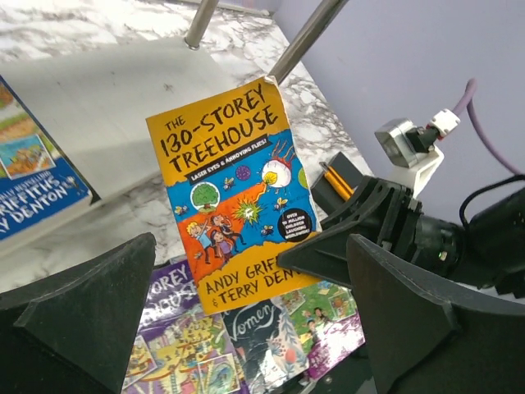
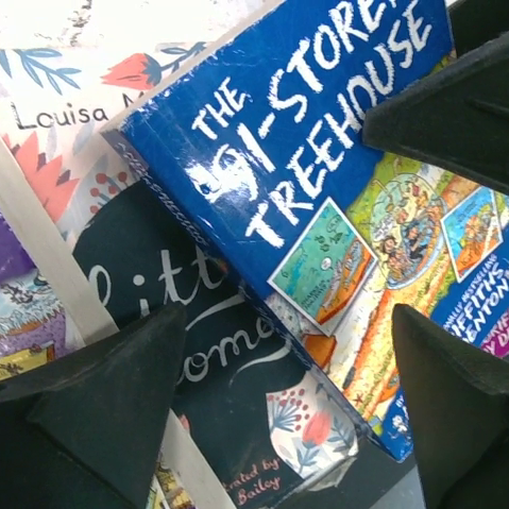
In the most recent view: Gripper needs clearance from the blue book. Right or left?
Left.

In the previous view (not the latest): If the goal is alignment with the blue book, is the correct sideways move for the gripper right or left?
Left.

